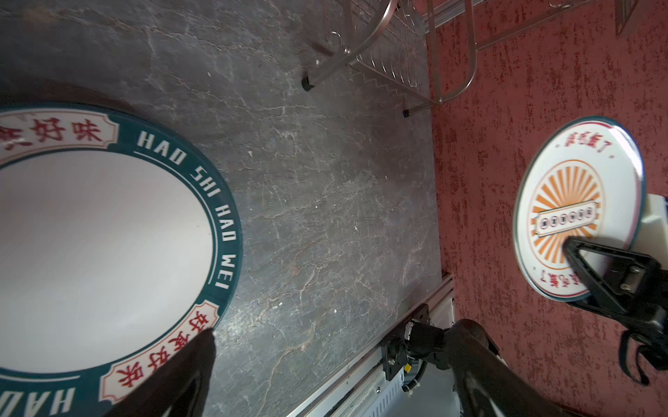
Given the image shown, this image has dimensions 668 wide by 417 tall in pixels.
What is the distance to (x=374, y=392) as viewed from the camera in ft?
1.344

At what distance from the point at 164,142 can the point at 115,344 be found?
0.140 meters

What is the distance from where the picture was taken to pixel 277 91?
0.295 m

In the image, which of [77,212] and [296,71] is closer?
[77,212]

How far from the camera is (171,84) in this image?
0.212m

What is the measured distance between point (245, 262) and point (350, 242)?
0.591 feet

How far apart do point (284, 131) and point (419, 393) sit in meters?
0.593

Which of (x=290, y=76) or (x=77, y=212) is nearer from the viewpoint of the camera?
(x=77, y=212)

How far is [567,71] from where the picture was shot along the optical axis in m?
0.538

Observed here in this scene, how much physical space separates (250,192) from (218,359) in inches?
6.25

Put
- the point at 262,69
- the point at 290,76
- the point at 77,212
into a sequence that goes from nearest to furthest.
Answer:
the point at 77,212 → the point at 262,69 → the point at 290,76

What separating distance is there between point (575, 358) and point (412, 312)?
0.414 metres

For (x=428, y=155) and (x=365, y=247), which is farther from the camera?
(x=428, y=155)

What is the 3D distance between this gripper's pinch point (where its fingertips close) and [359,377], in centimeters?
36.0

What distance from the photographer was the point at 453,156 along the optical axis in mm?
712

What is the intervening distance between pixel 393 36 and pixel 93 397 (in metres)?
0.673

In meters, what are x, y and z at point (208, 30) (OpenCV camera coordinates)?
(-0.125, -0.167, 0.238)

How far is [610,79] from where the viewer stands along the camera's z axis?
19.56 inches

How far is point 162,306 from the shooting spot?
18.8cm

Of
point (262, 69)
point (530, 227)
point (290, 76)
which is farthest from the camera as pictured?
point (290, 76)

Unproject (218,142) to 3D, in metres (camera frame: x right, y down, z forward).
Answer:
(-0.115, -0.061, 0.239)

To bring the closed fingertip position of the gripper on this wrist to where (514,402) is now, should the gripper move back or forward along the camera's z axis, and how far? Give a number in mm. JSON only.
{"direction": "back", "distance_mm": 34}

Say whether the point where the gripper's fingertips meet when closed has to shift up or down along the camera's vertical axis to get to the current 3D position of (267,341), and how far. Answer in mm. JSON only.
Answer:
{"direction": "down", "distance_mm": 94}

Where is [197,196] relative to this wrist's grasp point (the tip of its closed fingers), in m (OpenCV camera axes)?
(-0.114, -0.059, 0.105)

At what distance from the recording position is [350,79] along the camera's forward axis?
0.409m

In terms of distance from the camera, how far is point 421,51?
644 millimetres

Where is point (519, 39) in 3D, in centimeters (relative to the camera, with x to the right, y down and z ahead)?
(47.5, -39.6, 59.3)
